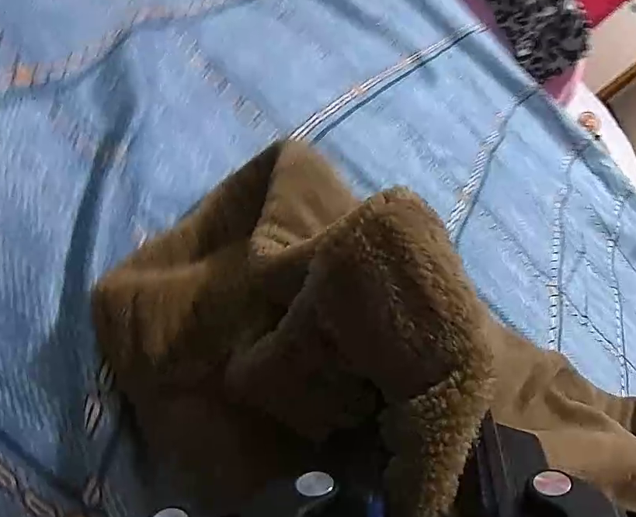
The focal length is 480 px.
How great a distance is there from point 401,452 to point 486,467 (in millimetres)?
16

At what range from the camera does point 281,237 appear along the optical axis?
17.2 centimetres

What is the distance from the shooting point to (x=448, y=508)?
0.079 meters

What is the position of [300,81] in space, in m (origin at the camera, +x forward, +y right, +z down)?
(0.337, -0.017, -0.129)

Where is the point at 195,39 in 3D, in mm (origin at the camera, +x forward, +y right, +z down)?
(287, -87, -142)

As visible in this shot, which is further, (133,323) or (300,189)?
(300,189)

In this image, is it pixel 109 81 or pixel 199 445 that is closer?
pixel 199 445

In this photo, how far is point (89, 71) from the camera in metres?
0.216

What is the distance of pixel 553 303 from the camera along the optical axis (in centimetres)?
40.6

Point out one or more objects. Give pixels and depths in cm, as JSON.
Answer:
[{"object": "blue patterned bedspread", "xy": [51, 68], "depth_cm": 19.6}, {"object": "brown pants", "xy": [315, 324], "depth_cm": 9.9}]

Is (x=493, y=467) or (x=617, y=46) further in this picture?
(x=617, y=46)

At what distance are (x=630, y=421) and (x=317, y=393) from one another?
35.2 centimetres

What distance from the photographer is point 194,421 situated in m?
0.132

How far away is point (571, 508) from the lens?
0.060 meters

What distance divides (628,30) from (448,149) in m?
3.810

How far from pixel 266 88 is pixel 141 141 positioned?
0.406ft

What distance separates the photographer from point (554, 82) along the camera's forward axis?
989 mm

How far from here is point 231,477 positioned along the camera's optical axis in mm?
127
